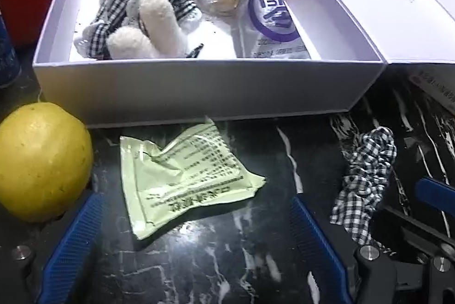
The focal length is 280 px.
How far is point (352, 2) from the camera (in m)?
0.200
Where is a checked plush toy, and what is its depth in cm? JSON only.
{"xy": [143, 8], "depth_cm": 13.9}
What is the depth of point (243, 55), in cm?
20.9
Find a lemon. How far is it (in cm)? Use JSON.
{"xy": [39, 161], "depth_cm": 10.6}
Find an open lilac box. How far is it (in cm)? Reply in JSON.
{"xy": [207, 82], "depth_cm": 15.2}
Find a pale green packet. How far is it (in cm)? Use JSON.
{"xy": [184, 175], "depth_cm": 14.9}
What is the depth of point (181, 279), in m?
0.130
